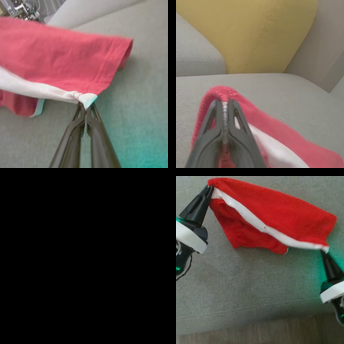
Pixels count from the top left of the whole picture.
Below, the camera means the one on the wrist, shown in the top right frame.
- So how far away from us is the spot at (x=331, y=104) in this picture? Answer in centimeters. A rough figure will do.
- 65 centimeters
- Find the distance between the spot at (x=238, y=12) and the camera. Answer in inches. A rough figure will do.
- 28 inches
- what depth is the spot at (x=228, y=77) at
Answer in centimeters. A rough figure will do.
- 49 centimeters
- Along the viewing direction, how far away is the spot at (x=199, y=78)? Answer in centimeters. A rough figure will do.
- 42 centimeters
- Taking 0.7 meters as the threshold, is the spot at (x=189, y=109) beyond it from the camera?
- no
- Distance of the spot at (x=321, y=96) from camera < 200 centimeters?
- yes
